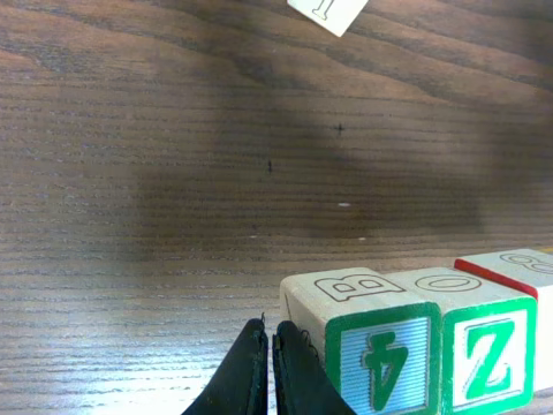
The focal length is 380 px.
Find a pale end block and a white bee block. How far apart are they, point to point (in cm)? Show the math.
Pale end block: at (369, 323), depth ≈ 8.0 cm
White bee block: at (335, 22), depth ≈ 16.8 cm
Difference across the image ≈ 10.9 cm
Depth difference = 16.8 - 8.0 = 8.8 cm
Straight-line distance = √(difference across the image² + depth difference²) = √(10.9² + 8.8²) = 14.0 cm
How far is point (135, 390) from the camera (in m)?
0.15
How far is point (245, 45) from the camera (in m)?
0.17
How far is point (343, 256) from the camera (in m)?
0.17
